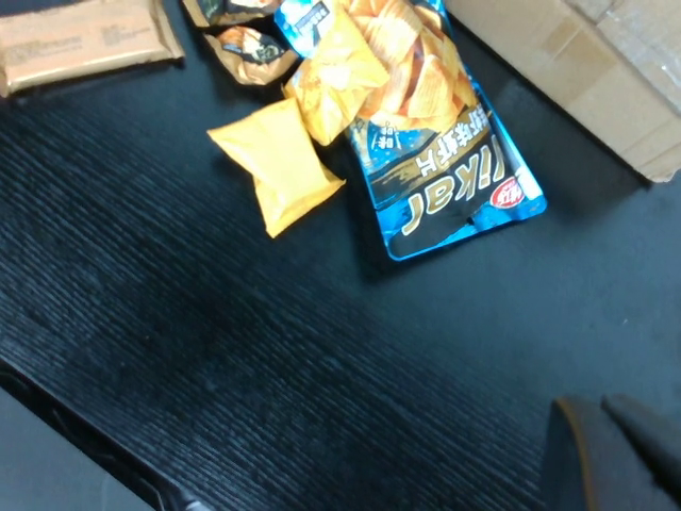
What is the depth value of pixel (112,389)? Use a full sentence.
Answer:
Pixel (112,389) has a depth from the camera of 44.4 cm.
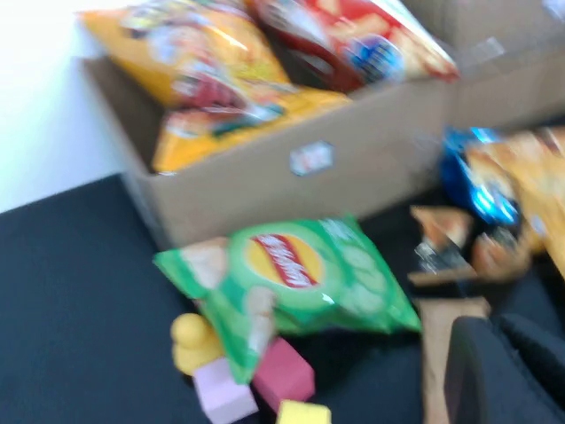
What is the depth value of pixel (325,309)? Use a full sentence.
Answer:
Pixel (325,309) has a depth from the camera of 42.6 cm.
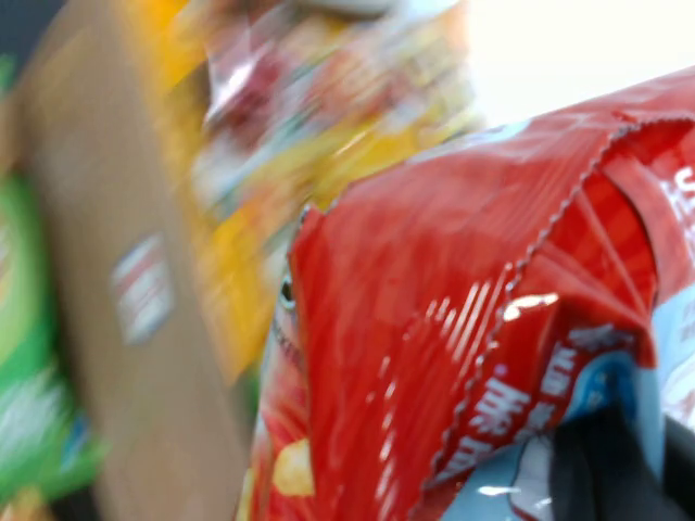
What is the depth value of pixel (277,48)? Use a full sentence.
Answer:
Pixel (277,48) has a depth from the camera of 29.1 cm.
